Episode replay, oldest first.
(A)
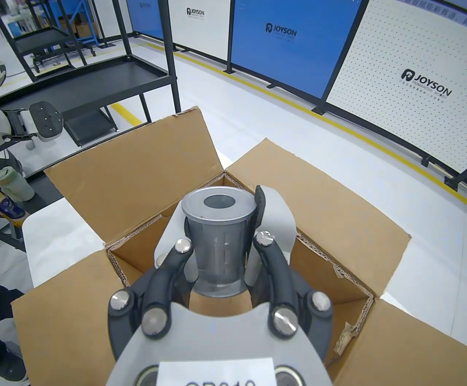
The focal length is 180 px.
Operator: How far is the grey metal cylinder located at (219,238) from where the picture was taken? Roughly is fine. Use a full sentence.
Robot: Seen from the camera, the grey metal cylinder located at (219,238) lies at a depth of 10 cm.
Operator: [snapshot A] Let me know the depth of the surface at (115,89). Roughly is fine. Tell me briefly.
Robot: The depth of the surface at (115,89) is 55 cm.
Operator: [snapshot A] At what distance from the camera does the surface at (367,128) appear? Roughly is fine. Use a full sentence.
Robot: The photo places the surface at (367,128) at a depth of 180 cm.
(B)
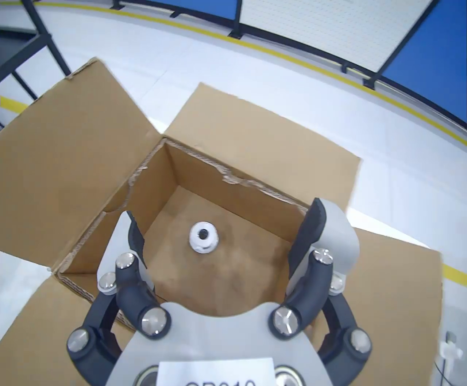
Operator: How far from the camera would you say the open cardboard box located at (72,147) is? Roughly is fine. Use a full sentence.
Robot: The open cardboard box located at (72,147) sits 19 cm from the camera.
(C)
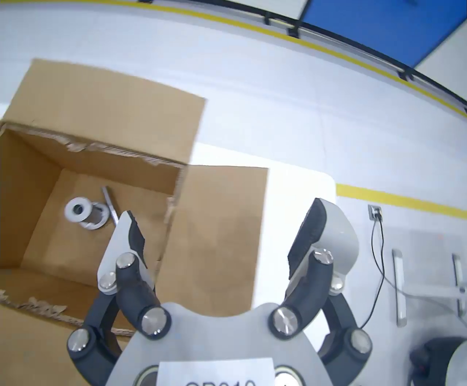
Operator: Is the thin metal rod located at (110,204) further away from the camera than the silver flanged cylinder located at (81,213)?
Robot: yes
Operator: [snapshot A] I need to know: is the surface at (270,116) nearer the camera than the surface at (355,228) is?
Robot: no
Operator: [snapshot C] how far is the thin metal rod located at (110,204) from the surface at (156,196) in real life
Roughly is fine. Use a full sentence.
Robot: The thin metal rod located at (110,204) lies at a distance from the surface at (156,196) of about 9 cm.
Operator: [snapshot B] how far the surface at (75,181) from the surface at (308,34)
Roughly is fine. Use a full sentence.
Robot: The straight-line distance between the surface at (75,181) and the surface at (308,34) is 224 cm.
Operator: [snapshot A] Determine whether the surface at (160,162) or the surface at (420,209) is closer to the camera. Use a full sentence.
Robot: Between the surface at (160,162) and the surface at (420,209), the one closer to the camera is the surface at (160,162).
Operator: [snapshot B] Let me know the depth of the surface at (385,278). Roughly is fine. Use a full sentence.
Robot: Relative to the camera, the surface at (385,278) sits at a depth of 21 cm.
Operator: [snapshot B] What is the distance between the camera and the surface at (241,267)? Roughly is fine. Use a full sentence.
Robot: The surface at (241,267) lies at roughly 36 cm from the camera.
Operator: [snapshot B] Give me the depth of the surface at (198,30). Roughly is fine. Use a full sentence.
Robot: Looking through the camera, the surface at (198,30) is about 173 cm away.
